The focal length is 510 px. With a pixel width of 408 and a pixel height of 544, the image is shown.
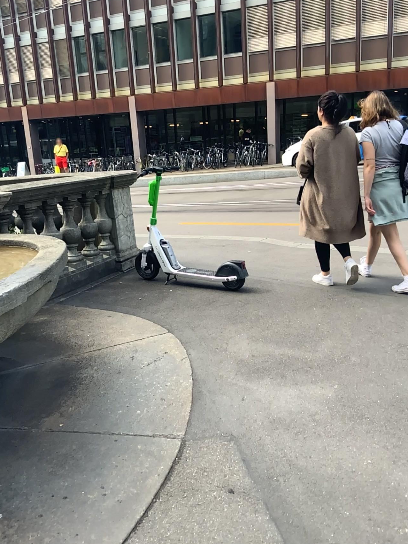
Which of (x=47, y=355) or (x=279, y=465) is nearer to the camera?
(x=279, y=465)

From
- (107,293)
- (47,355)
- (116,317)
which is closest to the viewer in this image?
(47,355)

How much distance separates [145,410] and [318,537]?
1.14 metres

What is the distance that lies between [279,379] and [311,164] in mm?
2074

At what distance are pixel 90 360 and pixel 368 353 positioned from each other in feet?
5.79

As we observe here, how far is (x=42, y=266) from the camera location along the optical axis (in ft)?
8.68

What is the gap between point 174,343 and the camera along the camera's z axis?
11.6 feet

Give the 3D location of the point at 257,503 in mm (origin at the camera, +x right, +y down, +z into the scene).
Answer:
(211, 904, 2011)

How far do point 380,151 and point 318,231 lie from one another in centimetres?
83

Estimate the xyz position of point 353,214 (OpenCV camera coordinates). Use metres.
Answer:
(1.28, -0.49, 4.35)

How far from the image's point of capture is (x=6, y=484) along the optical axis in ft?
7.20

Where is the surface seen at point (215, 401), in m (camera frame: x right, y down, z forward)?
(0.06, 0.70, 2.78)

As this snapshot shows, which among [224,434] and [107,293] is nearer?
[224,434]

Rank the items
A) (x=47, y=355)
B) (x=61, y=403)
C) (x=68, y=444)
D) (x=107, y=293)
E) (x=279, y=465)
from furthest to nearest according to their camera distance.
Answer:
(x=107, y=293), (x=47, y=355), (x=61, y=403), (x=68, y=444), (x=279, y=465)

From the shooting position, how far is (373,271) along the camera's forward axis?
185 inches

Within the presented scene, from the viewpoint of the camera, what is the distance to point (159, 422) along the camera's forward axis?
102 inches

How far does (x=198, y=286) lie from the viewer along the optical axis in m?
4.73

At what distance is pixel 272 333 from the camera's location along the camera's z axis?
11.8 ft

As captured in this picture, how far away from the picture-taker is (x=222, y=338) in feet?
11.7

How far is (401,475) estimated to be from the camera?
2.12 meters

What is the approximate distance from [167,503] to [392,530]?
839 mm

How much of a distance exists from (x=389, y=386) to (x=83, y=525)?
5.61 ft
